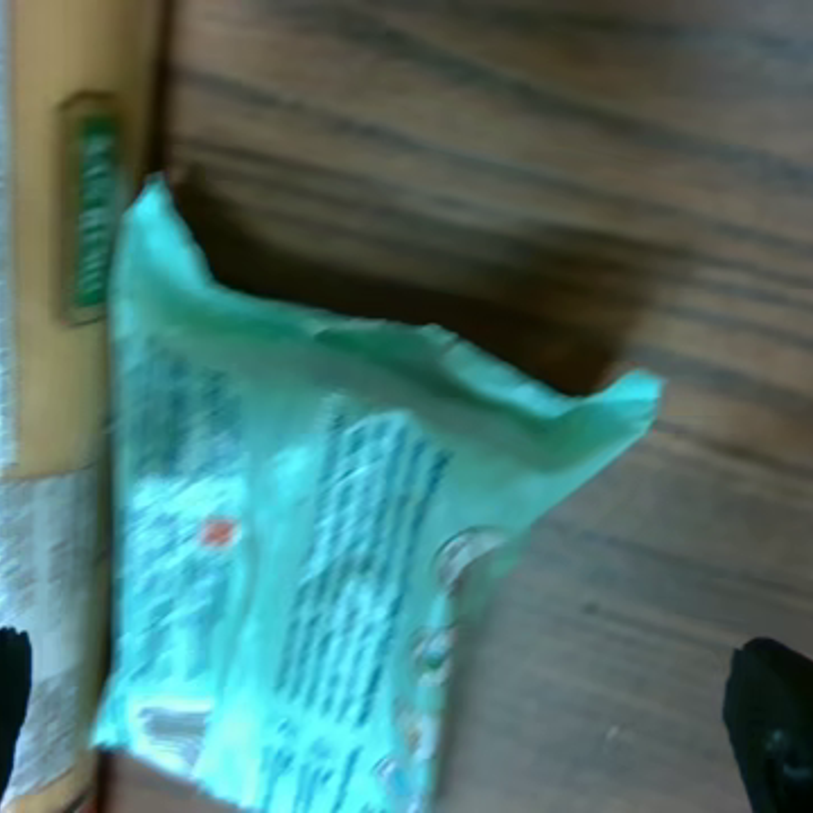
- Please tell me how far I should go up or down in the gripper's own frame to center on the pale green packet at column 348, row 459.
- up 0.8 in
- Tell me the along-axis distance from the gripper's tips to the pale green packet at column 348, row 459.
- 0.7 in
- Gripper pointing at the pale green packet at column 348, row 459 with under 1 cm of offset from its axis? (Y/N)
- N
